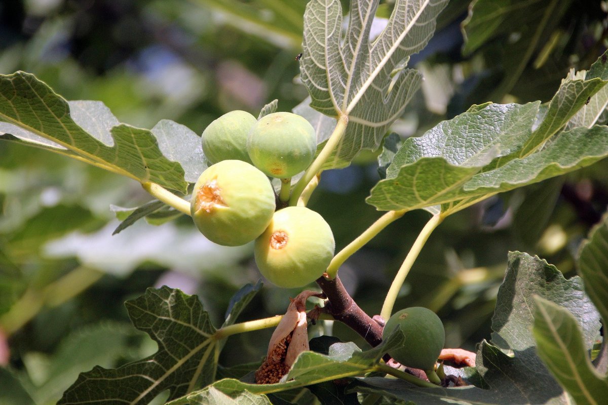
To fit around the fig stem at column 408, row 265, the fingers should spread 0.005 meters.
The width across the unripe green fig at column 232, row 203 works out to 0.040 meters.
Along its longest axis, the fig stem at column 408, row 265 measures 0.063 meters.
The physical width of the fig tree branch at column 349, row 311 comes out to 0.013 meters.
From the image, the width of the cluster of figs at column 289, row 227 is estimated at 0.065 meters.
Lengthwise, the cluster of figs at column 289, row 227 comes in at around 0.157 meters.
